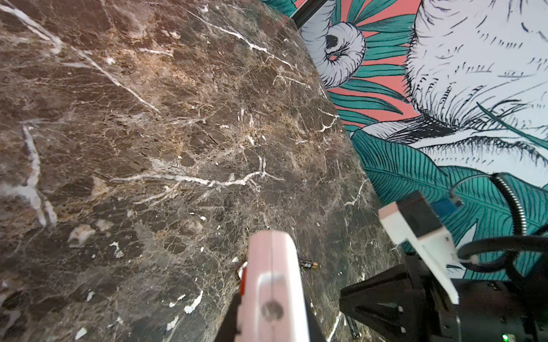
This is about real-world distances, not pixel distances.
The straight-line distance between the point at (310, 279) and the point at (60, 50) is 14.0 inches.
In this image, the depth of the point at (141, 154) is roughly 8.8 inches.
The point at (277, 176) sits 14.3 inches from the camera.
Going straight from the point at (510, 105) to the point at (480, 27) covers 6.7 inches.
Looking at the point at (310, 279) and the point at (60, 50), the camera sits closer to the point at (60, 50).
From the viewpoint of this photo, the point at (510, 105) is 20.6 inches away.
